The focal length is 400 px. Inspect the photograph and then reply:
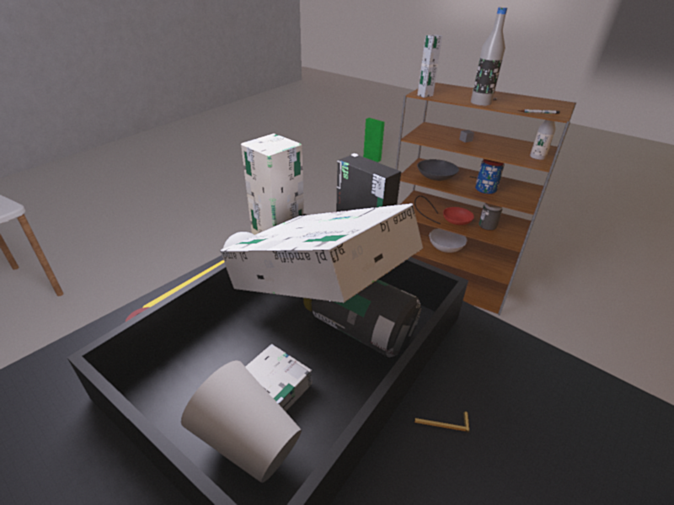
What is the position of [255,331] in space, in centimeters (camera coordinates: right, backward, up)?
(-11.6, -56.6, -11.2)

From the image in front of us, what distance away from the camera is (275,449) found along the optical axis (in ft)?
1.170

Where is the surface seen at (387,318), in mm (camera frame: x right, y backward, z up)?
(61, -487, -81)

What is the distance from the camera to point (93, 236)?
7.395ft

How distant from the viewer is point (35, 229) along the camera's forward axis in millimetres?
2303

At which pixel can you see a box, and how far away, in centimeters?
(325, 253), 39.5 centimeters

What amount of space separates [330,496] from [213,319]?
0.301 meters

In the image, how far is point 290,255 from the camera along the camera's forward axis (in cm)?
43.8

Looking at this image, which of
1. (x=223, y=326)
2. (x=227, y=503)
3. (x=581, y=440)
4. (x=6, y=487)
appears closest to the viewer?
(x=227, y=503)

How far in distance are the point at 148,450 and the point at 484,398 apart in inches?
14.99

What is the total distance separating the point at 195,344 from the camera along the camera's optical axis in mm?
544

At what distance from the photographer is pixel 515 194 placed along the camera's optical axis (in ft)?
5.397

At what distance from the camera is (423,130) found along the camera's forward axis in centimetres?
174.2

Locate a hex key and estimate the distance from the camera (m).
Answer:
(446, 425), 0.454 m

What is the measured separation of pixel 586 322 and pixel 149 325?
189.0 centimetres

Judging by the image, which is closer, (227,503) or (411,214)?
(227,503)

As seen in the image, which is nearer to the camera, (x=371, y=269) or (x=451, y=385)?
(x=371, y=269)

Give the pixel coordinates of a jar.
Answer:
[372,316]

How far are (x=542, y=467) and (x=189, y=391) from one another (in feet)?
1.334

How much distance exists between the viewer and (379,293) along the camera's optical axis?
0.509m
